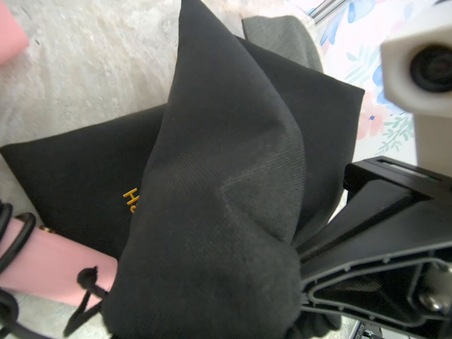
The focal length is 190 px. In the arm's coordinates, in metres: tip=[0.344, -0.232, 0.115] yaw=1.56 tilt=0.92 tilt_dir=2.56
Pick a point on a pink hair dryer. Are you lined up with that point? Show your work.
Pink hair dryer: at (53, 260)
Spot straight below the gripper: (144, 259)
Gap right in the picture: about -0.065 m
Gap up in the picture: about 0.007 m
Picture right, in the arm's axes = (cos(yaw), sin(yaw)) = (cos(1.56), sin(1.56)) = (0.011, 1.000)
Picture up, in the arm's axes = (-sin(yaw), cos(yaw)) = (-1.000, 0.011)
Move = gap right * picture right + gap up * picture up = -0.065 * (0.011, 1.000) + 0.007 * (-1.000, 0.011) = (-0.008, -0.065) m
Goal = tip + move = (0.344, -0.232) + (-0.008, -0.065) = (0.336, -0.297) m
Length of the move = sqrt((-0.008)^2 + (-0.065)^2) = 0.065 m
Lined up (within 0.02 m)? 0.065 >= 0.02, so no
